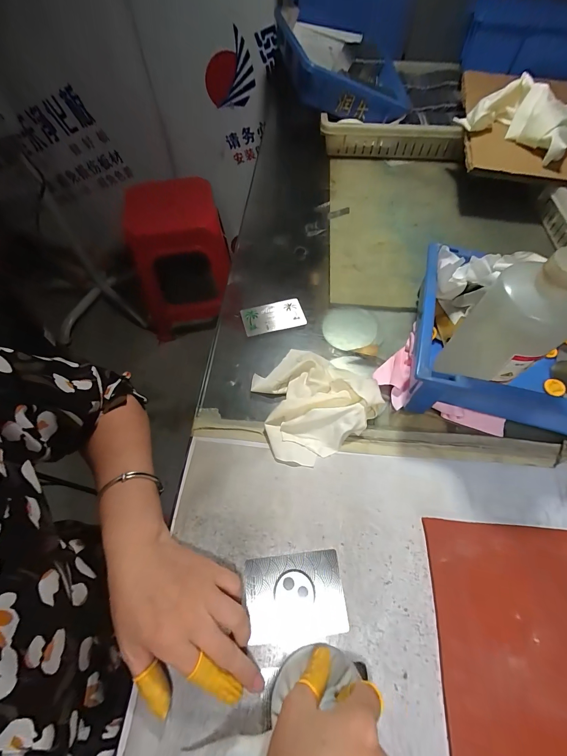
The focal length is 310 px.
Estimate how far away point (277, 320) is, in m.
0.43
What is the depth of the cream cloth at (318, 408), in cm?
36.4
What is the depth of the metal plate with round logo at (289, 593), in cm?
27.9
